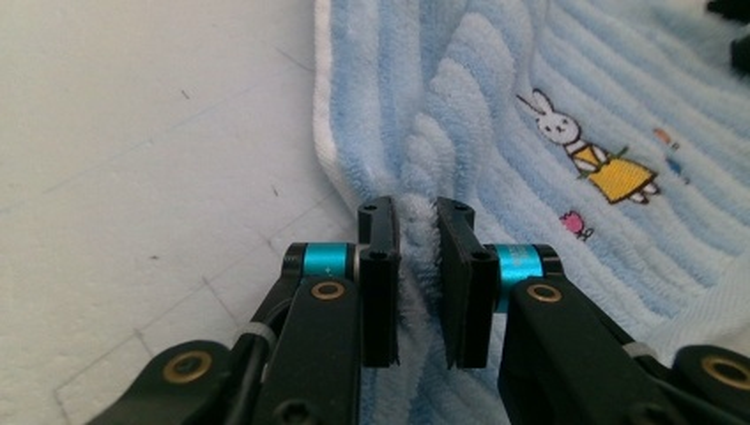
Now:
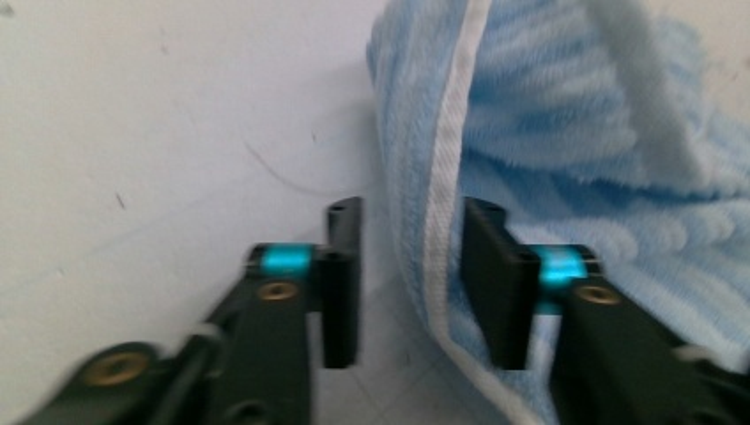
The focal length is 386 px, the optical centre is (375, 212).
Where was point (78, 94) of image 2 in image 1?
[135, 27]
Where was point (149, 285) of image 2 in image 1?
[218, 148]
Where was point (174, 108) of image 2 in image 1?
[212, 29]
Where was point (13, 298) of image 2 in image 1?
[121, 162]
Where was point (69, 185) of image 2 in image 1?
[143, 88]
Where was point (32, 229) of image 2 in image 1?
[124, 119]
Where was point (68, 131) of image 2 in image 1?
[134, 53]
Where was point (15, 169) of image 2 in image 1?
[101, 82]
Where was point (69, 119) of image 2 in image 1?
[133, 45]
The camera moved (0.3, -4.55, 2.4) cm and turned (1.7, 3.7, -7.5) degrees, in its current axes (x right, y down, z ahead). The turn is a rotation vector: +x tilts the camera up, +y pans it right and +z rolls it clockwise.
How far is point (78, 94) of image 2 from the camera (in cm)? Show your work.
Same point in image 1: (135, 27)
Lens distortion: small
Corrected for the turn = (135, 27) rotated by (-1.7, -3.7, 7.5) degrees = (130, 2)
Parallax in y = 2 - 94 = -92 px
Pixels from centre = 2 - 212 = -210 px
Depth = (focal length · move down - pixels from centre · move ahead) / parallax = (386 · (-4.55) - (-210) · 2.4) / (-92) = (-1756.3 - (-504)) / (-92) = -1252.3 / (-92) = 13.6 cm
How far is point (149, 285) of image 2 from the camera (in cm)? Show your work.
Same point in image 1: (218, 148)
Lens distortion: small
Corrected for the turn = (218, 148) rotated by (-1.7, -3.7, 7.5) degrees = (198, 136)
Parallax in y = 136 - 285 = -149 px
Pixels from centre = 136 - 212 = -76 px
Depth = (focal length · move down - pixels from centre · move ahead) / parallax = (386 · (-4.55) - (-76) · 2.4) / (-149) = (-1756.3 - (-182.4)) / (-149) = -1573.9 / (-149) = 10.6 cm
